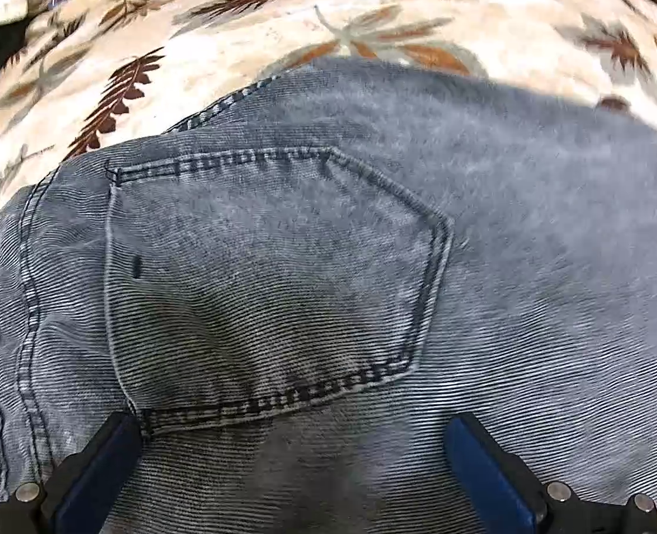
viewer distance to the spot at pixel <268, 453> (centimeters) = 10
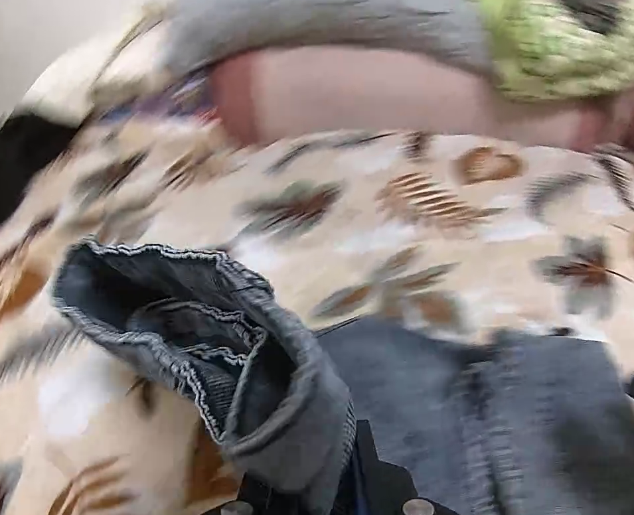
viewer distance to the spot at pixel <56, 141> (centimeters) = 68
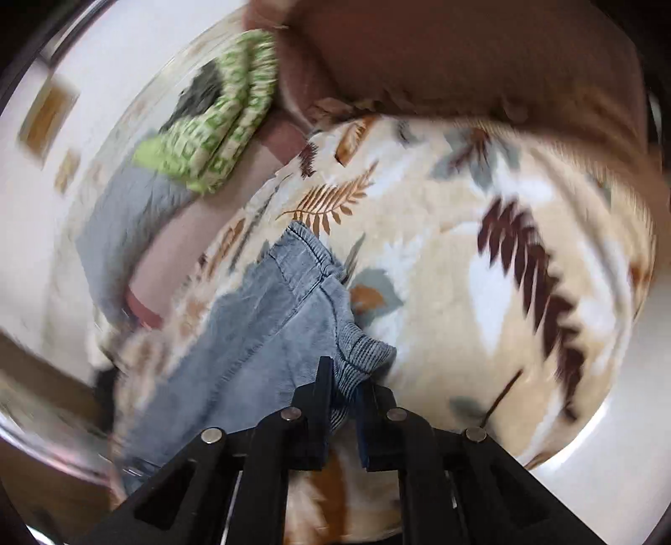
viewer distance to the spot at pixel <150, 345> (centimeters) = 68
